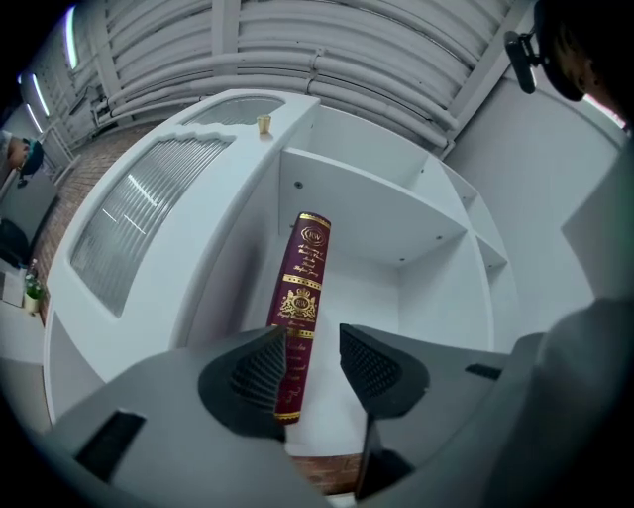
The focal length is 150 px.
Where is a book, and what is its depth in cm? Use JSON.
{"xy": [298, 288], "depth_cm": 14.1}
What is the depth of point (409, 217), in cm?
25.1
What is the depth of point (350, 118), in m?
0.343
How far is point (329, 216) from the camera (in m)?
0.296
